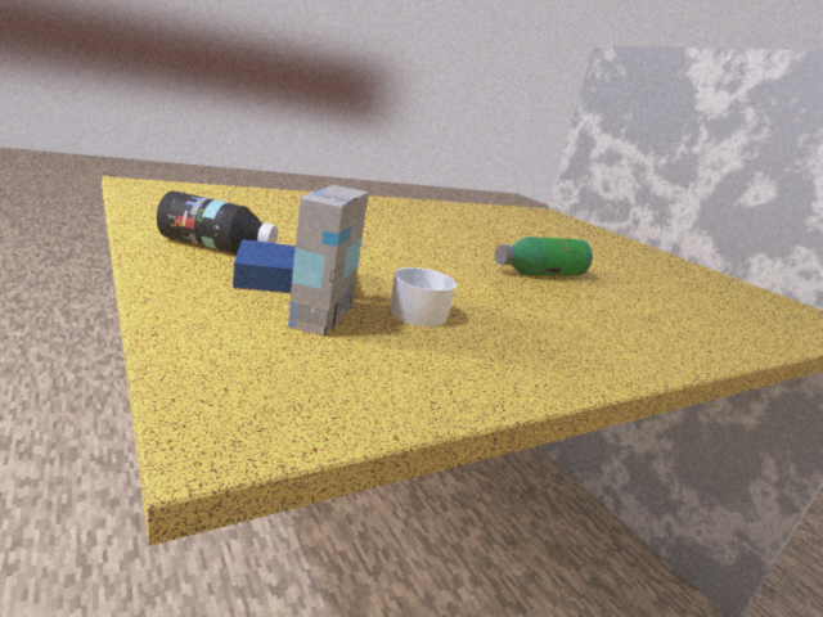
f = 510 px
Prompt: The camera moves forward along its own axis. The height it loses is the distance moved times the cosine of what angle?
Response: 68 deg.

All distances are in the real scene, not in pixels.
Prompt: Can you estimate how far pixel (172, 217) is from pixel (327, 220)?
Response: 285 millimeters.

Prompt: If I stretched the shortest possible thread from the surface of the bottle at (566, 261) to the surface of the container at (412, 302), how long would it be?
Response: 201 millimeters.

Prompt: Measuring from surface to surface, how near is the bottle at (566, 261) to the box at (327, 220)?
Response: 288 millimeters.

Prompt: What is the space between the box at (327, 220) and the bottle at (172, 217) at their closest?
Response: 116 millimeters.

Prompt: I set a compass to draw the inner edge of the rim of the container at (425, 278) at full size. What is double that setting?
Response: 65 millimeters.

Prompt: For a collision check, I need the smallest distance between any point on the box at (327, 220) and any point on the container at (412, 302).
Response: 40 millimeters.

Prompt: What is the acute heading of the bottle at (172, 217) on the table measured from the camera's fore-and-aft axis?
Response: 84 deg.

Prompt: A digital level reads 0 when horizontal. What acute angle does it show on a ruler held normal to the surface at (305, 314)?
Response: 0 deg.

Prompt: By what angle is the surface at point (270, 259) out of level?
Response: 0 deg.

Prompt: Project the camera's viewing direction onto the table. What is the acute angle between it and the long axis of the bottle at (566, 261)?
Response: 60 deg.

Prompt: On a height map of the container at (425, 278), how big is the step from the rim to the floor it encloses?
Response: 39 millimeters.

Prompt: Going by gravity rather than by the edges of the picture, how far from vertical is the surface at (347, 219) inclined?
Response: 0 deg.

